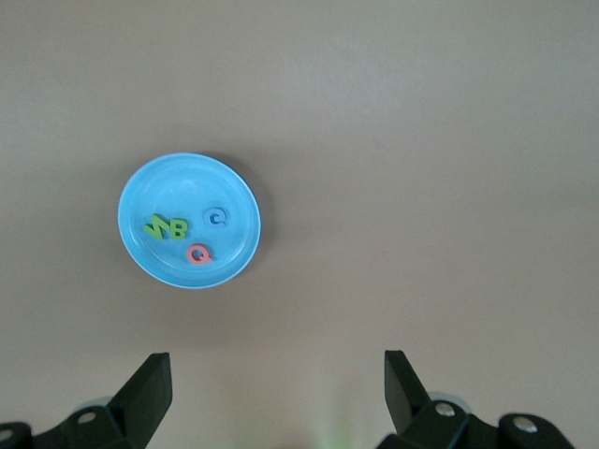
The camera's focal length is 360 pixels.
In camera coordinates, point 533,36 has a depth of 47.7 centimeters.
The distance from the camera to point 153,273 comes out to 52.4 centimeters.
The segment joining point 153,273 and point 569,80 has a length of 64.4 centimeters.
The z-distance from the camera to point 460,94 is 49.4 centimeters.
